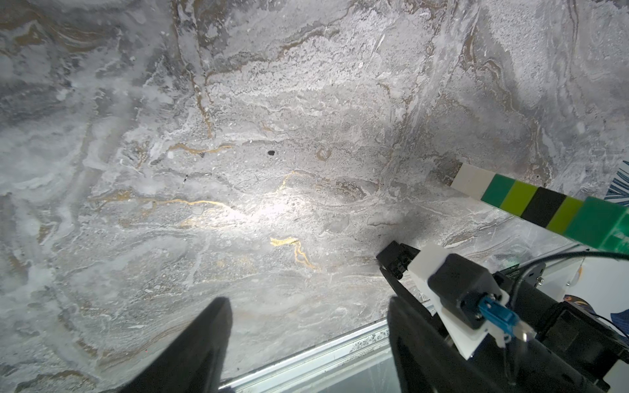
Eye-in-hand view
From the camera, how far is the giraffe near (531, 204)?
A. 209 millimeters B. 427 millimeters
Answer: A. 209 millimeters
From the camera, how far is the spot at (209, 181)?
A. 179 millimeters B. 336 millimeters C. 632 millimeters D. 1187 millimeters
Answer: A. 179 millimeters
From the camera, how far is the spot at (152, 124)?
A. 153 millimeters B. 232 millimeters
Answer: A. 153 millimeters
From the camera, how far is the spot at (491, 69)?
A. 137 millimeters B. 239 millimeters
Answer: B. 239 millimeters
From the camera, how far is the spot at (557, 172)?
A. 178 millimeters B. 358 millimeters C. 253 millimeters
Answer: B. 358 millimeters
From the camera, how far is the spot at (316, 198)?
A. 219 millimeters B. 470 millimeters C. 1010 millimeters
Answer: A. 219 millimeters
